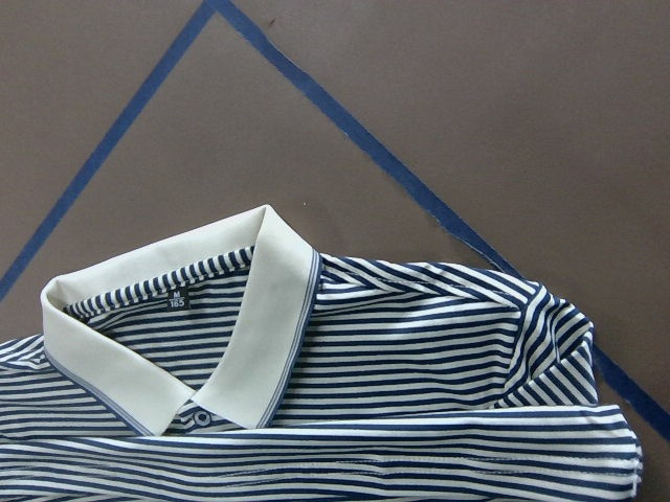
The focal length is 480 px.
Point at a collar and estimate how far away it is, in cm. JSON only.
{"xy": [243, 391], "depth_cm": 27.8}
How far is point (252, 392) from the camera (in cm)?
27.7
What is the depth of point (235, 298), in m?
0.281
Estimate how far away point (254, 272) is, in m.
0.268
